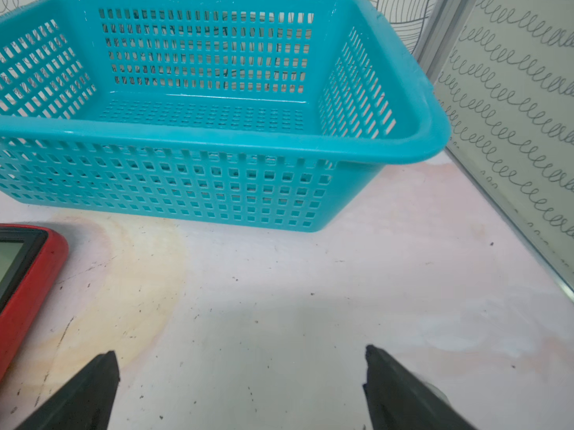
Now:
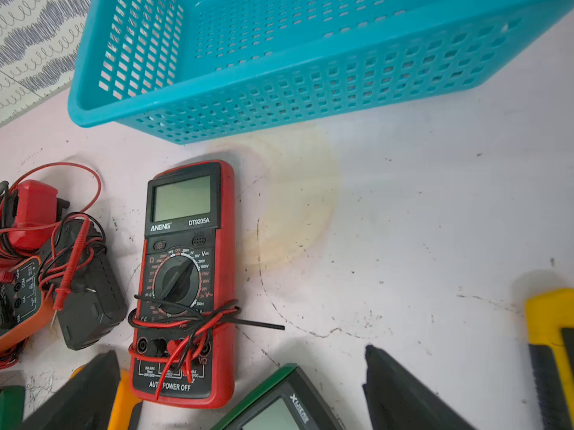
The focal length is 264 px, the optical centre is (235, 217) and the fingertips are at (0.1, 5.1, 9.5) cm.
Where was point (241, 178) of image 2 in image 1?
[75, 261]
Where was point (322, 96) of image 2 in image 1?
[192, 196]
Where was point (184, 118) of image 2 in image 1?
[30, 167]
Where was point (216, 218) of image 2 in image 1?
out of view
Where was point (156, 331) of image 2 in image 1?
out of view
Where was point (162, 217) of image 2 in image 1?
out of view
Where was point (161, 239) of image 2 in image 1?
out of view
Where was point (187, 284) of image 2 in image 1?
out of view
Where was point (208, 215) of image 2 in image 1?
out of view
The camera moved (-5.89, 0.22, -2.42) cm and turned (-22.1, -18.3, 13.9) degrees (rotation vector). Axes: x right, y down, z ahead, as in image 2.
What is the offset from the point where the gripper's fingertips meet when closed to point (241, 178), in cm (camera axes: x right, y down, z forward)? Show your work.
Match in image 1: (75, 261)
Lens distortion: small
Corrected for the turn = (75, 261) rotated by (22.1, 18.3, -13.9) degrees = (177, 182)
Parallax in x = 177 - 241 = -64 px
Pixels from centre = 177 - 235 = -58 px
Depth = (focal length * move right - pixels from centre * move ahead) / parallax = (264 * (-5.89) - (-58) * (-2.42)) / (-64) = (-1554.96 - 140.36) / (-64) = -1695.32 / (-64) = 26.5 cm
Right of the camera ≈ 0.5 cm
Down from the camera ≈ -3.6 cm
Offset = (right, down, depth) - fingertips = (0.5, -3.6, 26.5) - (0.1, 5.1, 9.5) = (0.4, -8.7, 17.0) cm
If I closed now, would that point be between the fingertips? no
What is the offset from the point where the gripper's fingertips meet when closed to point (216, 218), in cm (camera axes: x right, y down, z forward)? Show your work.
Match in image 1: out of view, so can't triangulate
Estimated depth ≈ 22.4 cm
Right of the camera = (x - centre x) * depth / focal length = (216 - 235) * 22.4 / 264 = -1.6 cm
Down from the camera = (y - centre y) * depth / focal length = (218 - 217) * 22.4 / 264 = 0.1 cm
Offset = (right, down, depth) - fingertips = (-1.6, 0.1, 22.4) - (0.1, 5.1, 9.5) = (-1.7, -5.0, 12.9) cm
If I closed now, would that point be between the fingertips? no
